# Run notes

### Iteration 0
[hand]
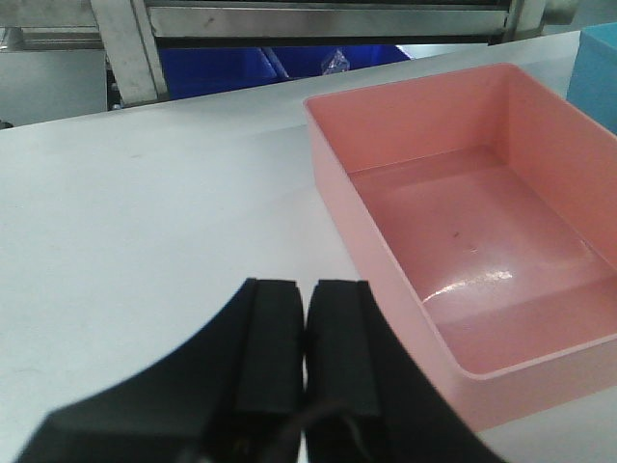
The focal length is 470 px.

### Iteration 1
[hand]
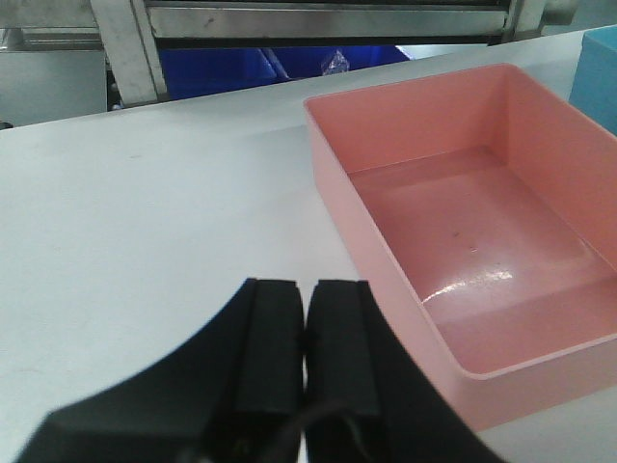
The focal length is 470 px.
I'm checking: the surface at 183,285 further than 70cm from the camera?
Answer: No.
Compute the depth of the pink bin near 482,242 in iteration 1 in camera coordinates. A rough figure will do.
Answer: ~44cm.
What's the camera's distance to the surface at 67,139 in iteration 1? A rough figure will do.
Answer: ~57cm.
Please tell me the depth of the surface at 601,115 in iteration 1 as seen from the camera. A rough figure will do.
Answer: ~55cm.
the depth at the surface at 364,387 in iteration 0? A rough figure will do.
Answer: ~8cm.
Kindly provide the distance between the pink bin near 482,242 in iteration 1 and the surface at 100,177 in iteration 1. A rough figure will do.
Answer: ~40cm.
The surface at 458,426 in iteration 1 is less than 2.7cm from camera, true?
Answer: No.
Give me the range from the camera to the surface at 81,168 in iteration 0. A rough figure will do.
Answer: ~52cm.
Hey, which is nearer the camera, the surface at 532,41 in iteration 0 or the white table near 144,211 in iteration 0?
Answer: The white table near 144,211 in iteration 0.
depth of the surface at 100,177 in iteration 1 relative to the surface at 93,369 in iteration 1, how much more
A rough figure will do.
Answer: ~16cm.
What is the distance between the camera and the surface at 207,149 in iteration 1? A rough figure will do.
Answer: ~55cm.
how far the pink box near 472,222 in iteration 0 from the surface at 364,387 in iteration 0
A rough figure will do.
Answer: ~40cm.
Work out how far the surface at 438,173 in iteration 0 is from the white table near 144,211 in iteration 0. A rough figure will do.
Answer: ~30cm.
